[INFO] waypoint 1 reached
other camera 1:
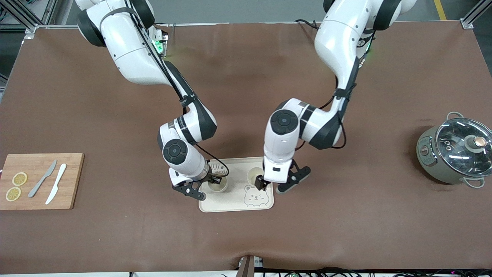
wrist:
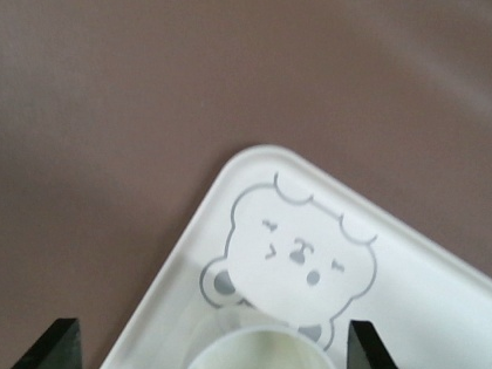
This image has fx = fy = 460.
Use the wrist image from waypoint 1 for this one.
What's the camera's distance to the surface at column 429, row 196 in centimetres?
30.1

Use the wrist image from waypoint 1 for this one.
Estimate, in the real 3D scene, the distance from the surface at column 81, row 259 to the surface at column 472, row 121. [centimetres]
26.9

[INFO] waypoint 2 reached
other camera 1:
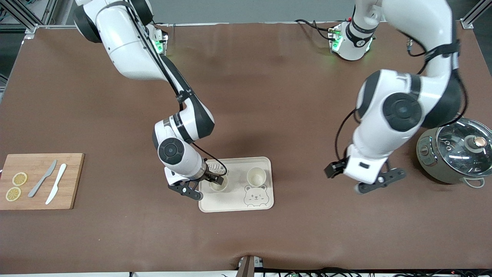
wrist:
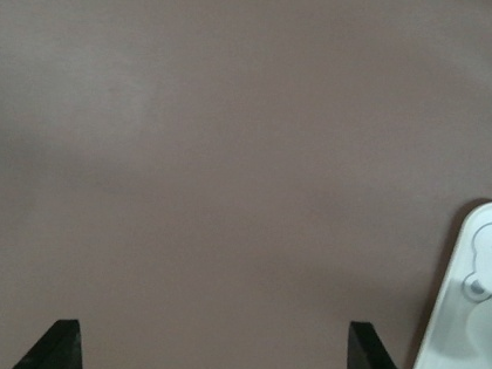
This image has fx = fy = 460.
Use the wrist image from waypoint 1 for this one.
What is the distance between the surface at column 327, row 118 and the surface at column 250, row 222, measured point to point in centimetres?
8.4

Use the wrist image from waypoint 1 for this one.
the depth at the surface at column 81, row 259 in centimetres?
26.7

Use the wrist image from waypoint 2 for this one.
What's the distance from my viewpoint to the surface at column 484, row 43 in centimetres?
43.6

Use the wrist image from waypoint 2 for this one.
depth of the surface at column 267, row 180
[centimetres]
45.3

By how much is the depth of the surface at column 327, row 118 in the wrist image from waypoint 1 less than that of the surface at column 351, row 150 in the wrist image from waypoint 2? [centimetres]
15.6

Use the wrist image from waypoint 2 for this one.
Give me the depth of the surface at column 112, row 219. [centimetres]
46.1

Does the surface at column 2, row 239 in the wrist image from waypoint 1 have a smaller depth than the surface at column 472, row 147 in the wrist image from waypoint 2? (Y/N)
Y

